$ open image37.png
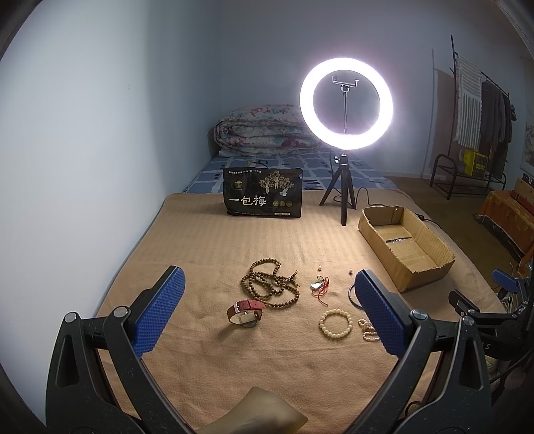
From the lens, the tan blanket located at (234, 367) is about 244 mm away.
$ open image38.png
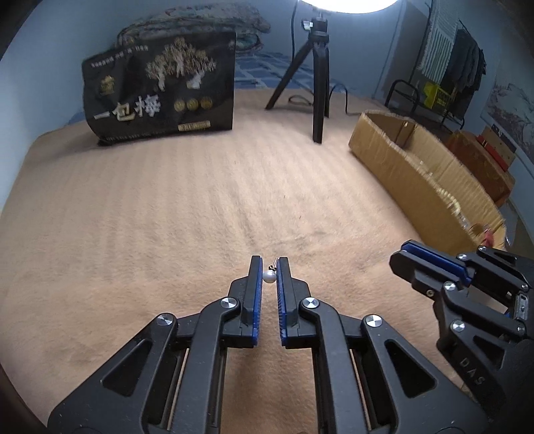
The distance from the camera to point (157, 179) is 202 mm.
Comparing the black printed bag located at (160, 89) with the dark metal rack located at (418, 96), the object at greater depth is the dark metal rack.
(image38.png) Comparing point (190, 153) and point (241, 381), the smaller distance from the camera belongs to point (241, 381).
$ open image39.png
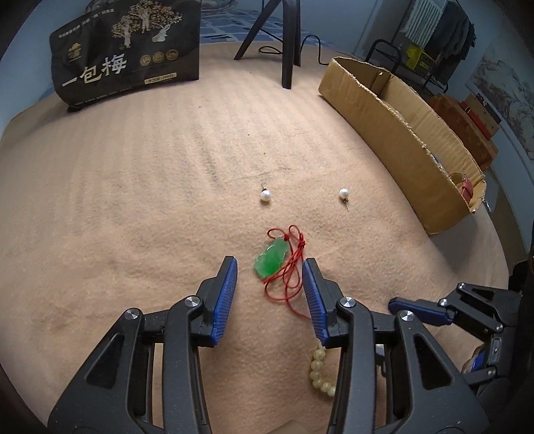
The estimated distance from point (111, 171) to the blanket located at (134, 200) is 47 mm.
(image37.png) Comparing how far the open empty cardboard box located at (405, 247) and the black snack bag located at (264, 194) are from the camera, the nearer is the open empty cardboard box.
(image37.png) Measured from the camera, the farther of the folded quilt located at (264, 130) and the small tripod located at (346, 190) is the folded quilt.
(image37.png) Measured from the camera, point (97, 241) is 343 mm away.
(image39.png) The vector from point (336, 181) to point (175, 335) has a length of 174 mm.
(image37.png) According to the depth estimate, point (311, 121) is 510 mm from the camera.
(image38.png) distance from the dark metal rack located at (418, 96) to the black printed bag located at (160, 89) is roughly 1891 mm
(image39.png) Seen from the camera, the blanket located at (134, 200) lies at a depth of 138 mm.
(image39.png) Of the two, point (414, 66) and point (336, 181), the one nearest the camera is point (336, 181).
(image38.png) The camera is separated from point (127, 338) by 100 mm.
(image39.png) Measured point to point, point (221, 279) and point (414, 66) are 2372 mm apart.
